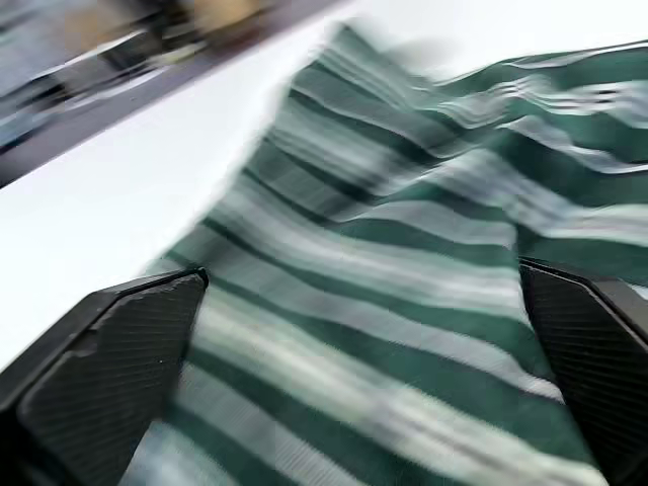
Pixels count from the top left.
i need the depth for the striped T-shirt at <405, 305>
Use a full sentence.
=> Relative to the camera, the striped T-shirt at <405, 305> sits at a depth of 9 centimetres.
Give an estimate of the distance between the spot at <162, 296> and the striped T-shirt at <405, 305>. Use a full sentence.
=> The distance from the spot at <162, 296> to the striped T-shirt at <405, 305> is 7 centimetres.
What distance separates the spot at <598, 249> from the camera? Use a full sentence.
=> The spot at <598, 249> is at a depth of 9 centimetres.
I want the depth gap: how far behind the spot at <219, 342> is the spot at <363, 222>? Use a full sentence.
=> The range offset of the spot at <363, 222> beyond the spot at <219, 342> is 2 centimetres.
